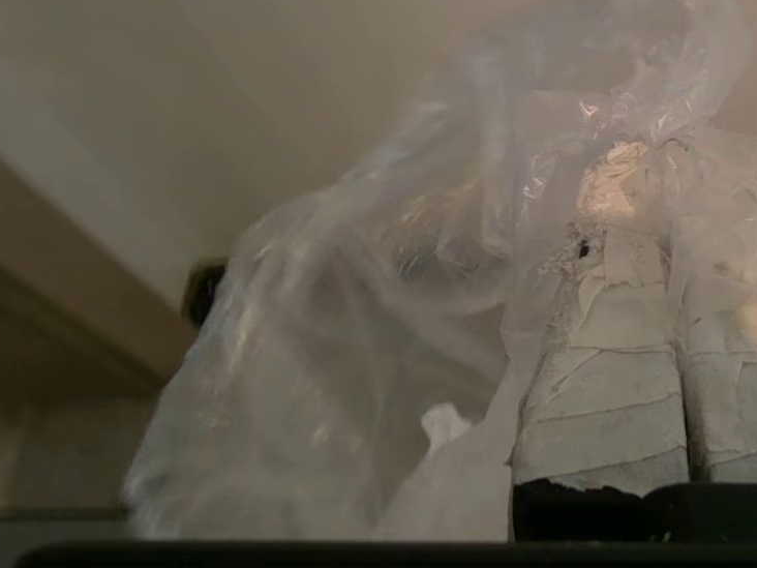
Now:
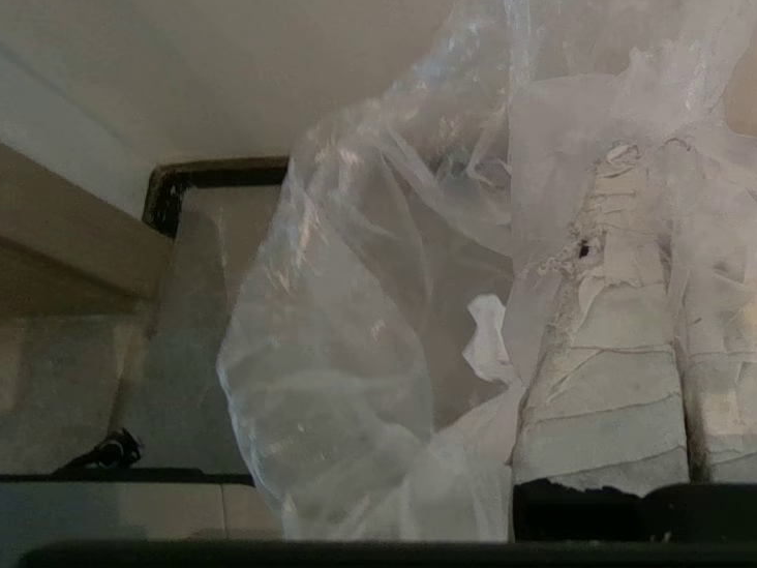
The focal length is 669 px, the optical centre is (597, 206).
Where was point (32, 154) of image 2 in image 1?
[101, 243]
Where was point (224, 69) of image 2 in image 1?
[278, 171]
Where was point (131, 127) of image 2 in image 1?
[184, 227]
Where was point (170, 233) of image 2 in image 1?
[202, 328]
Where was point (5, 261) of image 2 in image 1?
[62, 337]
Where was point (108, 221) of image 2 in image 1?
[152, 310]
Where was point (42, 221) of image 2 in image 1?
[100, 302]
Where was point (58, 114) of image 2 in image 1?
[126, 210]
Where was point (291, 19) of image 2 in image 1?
[342, 126]
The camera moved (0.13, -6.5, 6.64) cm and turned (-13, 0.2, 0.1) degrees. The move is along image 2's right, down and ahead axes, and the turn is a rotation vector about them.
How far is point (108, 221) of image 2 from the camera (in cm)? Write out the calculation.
Same point in image 1: (152, 310)
Lens distortion: small
Corrected for the turn = (152, 310) rotated by (13, -0.2, -0.1) degrees = (153, 158)
Disparity in y = 158 - 221 = -63 px
Pixels from centre = 158 - 206 = -48 px
Depth = (focal length * move down - pixels from centre * move ahead) / disparity = (669 * (-6.5) - (-48) * 6.64) / (-63) = (-4348.5 - (-318.72)) / (-63) = -4029.78 / (-63) = 64.0 cm
